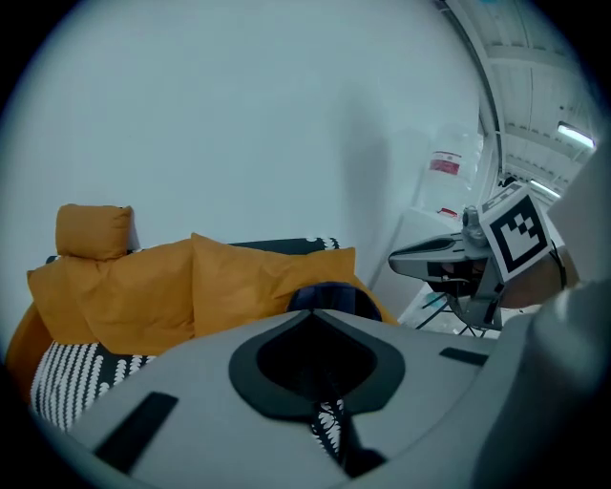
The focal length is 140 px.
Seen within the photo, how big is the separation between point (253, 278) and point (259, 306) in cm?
6.8

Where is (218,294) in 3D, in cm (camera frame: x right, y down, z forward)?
(-19.4, 11.4, 27.7)

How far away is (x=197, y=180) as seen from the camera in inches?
13.49

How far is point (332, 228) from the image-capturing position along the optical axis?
61.6 cm

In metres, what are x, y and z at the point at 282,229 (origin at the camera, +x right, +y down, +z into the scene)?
(-0.091, -0.049, 0.530)

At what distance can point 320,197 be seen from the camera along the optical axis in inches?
20.66

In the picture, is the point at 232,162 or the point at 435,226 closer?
the point at 232,162

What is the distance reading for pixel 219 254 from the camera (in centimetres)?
30.0

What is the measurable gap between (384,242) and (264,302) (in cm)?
76.1

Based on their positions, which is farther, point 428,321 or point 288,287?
point 428,321

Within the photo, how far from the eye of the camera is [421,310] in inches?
38.82

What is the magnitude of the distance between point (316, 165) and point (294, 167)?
0.259ft

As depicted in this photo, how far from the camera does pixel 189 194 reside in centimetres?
35.2

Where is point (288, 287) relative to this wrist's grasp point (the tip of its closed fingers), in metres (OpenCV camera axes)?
(-0.055, 0.066, 0.264)

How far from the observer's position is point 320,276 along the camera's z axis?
42.0 cm

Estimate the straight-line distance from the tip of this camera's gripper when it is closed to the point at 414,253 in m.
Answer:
0.142

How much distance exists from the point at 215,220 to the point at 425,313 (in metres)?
1.592

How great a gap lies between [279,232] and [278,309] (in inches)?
11.09

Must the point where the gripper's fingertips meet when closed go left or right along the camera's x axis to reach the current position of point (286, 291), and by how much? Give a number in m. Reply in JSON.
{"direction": "left", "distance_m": 0.060}

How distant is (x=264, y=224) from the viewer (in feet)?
1.630

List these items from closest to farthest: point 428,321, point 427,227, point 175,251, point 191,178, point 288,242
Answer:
point 175,251, point 191,178, point 288,242, point 427,227, point 428,321

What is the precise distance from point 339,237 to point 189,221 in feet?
1.953

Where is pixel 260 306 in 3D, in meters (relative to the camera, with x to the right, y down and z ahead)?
(-0.110, 0.151, 0.317)

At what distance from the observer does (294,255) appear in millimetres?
490

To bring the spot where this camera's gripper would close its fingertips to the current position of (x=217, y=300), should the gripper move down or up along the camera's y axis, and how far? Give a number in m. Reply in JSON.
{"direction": "down", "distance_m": 0.074}

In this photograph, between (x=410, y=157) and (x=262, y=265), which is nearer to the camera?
(x=262, y=265)

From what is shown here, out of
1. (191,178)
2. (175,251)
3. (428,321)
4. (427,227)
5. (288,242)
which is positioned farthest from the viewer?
(428,321)
